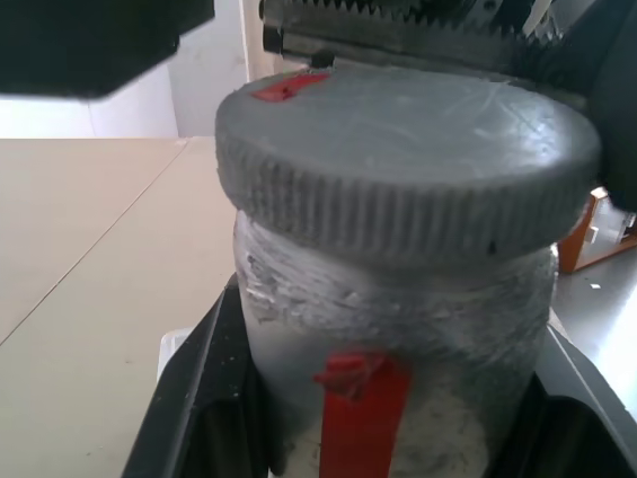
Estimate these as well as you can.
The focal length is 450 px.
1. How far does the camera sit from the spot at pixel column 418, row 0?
0.077 metres
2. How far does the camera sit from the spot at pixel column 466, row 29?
0.075 metres
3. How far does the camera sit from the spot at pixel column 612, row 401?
0.060 metres
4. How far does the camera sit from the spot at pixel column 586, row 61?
0.061 metres
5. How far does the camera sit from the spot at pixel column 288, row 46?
0.085 metres
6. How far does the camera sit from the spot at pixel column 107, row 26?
0.072 metres
